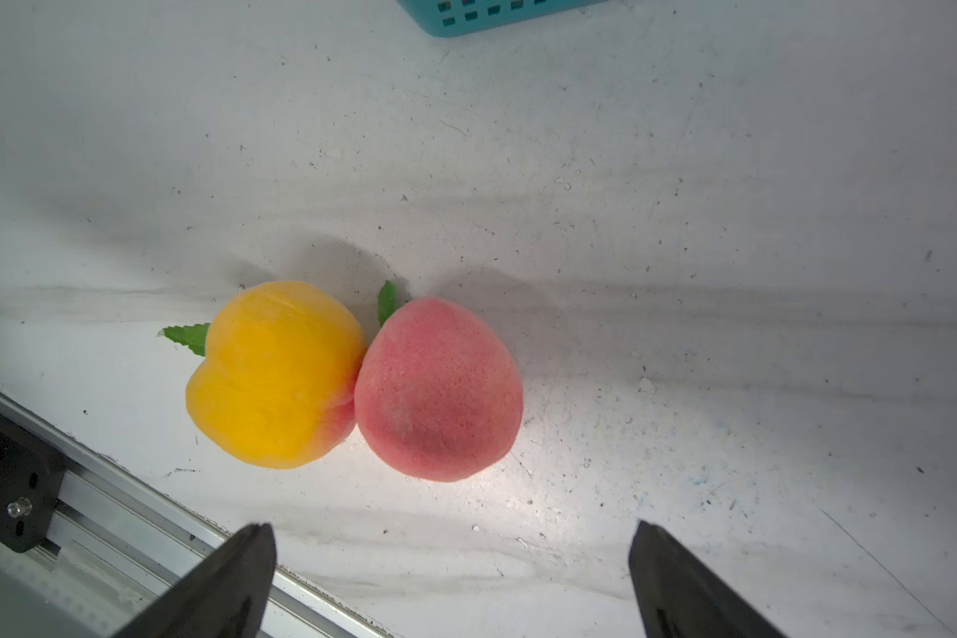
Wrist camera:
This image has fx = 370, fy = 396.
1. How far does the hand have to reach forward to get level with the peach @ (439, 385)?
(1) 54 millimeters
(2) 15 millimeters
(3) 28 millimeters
(1)
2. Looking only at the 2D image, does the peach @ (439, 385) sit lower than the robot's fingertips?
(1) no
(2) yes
(1)
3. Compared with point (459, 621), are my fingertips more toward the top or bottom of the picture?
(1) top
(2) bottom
(1)
